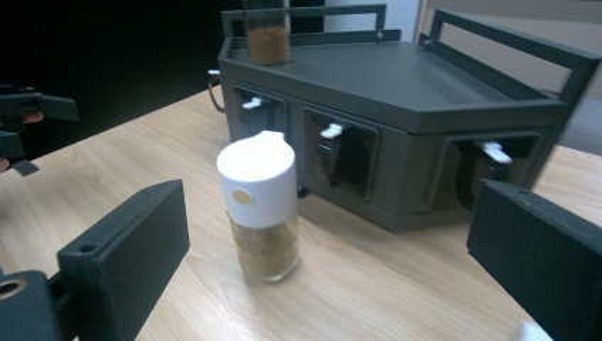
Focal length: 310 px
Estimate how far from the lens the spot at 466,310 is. Approx. 0.264 m
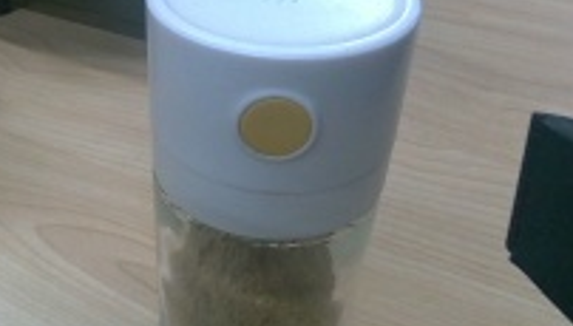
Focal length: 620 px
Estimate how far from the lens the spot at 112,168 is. Approx. 0.275 m
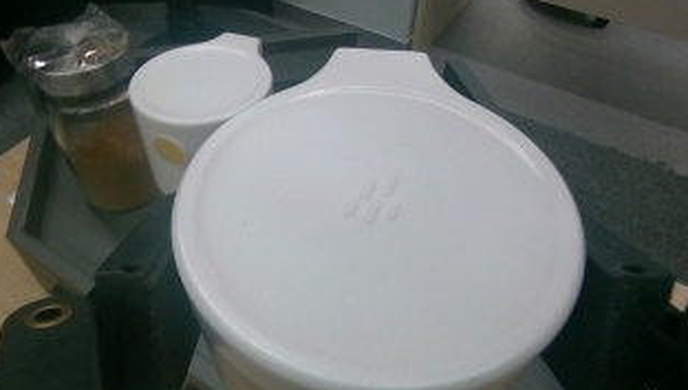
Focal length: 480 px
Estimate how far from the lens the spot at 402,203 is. Approx. 0.080 m
